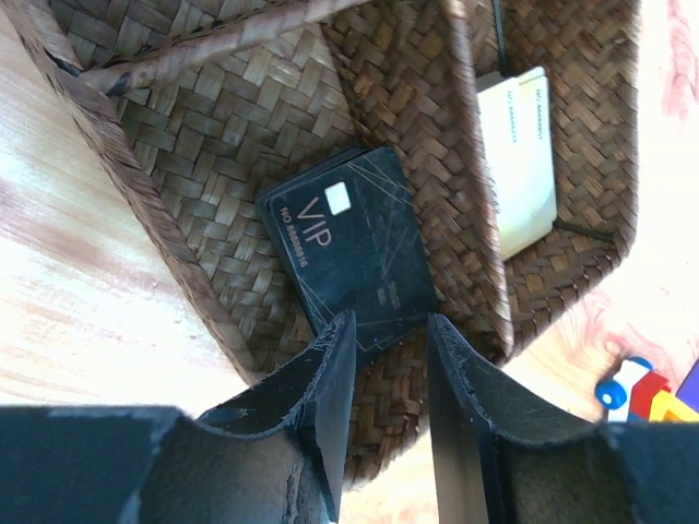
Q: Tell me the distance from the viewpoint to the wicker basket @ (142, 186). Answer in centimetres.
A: ~10.4 cm
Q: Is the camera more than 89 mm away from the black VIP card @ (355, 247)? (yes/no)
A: yes
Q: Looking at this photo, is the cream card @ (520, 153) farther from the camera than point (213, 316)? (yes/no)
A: yes
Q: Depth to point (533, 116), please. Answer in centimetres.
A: ~22.1 cm
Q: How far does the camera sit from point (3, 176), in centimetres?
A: ~15.6 cm
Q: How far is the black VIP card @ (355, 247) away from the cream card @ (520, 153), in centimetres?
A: ~9.8 cm
